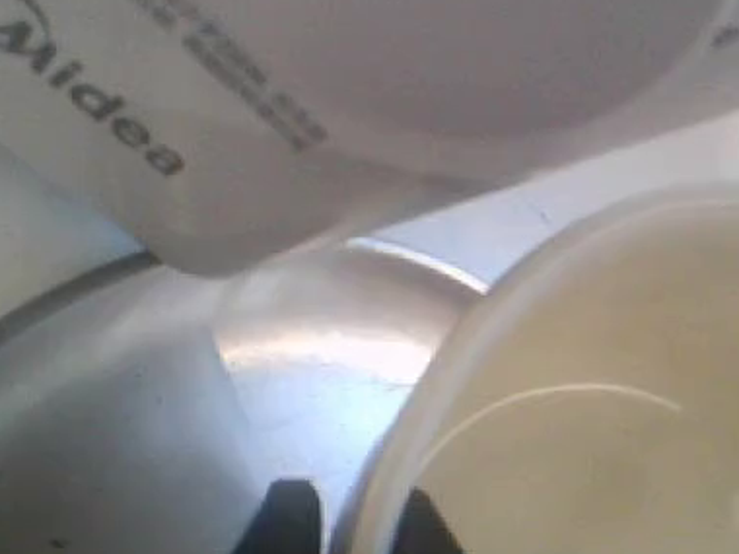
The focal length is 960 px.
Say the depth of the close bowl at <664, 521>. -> Estimated at 0.16m.
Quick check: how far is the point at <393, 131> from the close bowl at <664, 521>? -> Close to 0.09m.
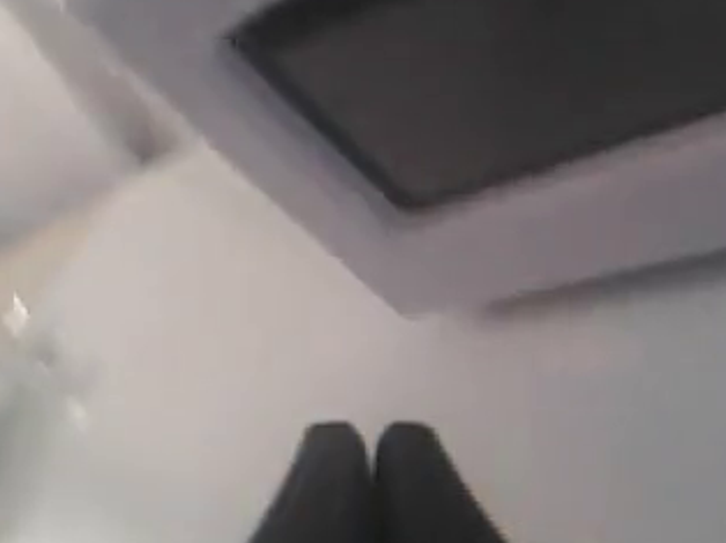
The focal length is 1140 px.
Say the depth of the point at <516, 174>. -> Estimated at 0.49m.
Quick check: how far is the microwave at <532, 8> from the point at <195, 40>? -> Close to 0.14m.
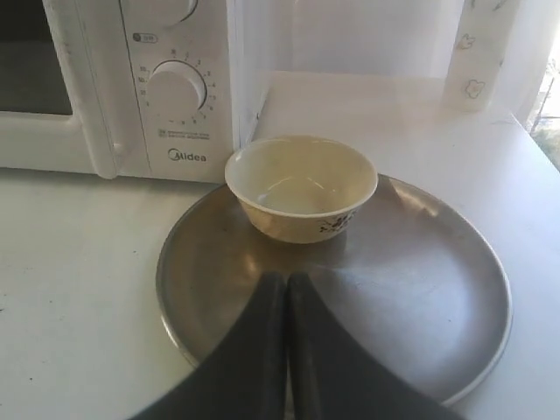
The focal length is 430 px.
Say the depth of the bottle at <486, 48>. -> Estimated at 0.56m.
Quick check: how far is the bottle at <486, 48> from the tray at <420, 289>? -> Close to 0.39m.
